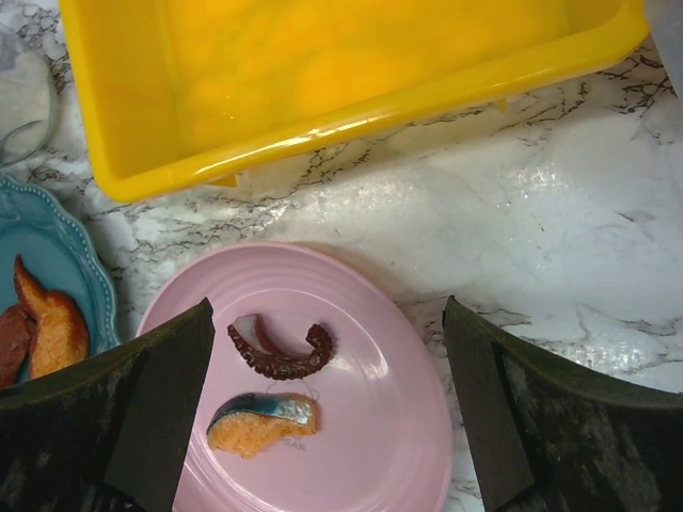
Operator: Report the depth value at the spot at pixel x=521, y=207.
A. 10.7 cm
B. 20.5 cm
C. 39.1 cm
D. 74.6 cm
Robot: B
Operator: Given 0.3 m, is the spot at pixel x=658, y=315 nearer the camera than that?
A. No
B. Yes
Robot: B
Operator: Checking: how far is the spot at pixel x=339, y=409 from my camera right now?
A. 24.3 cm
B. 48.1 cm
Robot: A
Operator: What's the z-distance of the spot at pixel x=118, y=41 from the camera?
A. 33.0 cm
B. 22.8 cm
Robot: B
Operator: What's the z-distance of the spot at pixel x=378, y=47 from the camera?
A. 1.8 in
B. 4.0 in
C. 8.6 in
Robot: C
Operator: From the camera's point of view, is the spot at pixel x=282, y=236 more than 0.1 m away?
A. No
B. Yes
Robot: B
